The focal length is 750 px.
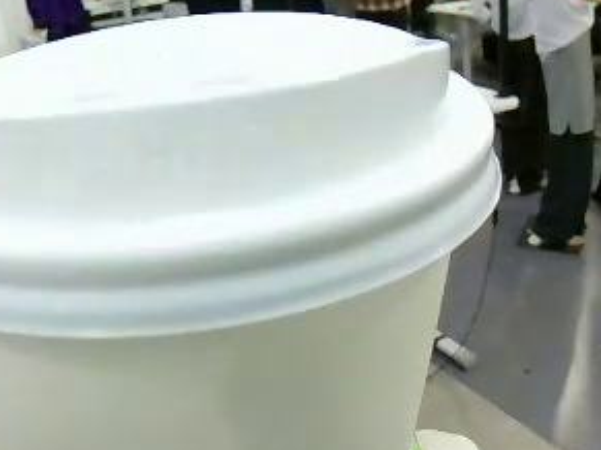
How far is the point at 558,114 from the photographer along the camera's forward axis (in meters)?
2.860

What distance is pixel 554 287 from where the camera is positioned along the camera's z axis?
9.259 ft

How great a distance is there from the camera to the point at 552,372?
2314 millimetres

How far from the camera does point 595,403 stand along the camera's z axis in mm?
2143

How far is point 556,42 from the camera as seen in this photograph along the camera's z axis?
2.729 metres

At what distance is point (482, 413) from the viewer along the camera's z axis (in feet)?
7.064

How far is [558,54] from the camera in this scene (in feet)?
9.057

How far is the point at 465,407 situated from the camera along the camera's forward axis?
219.1 cm

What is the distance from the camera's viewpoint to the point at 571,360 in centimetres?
236.7
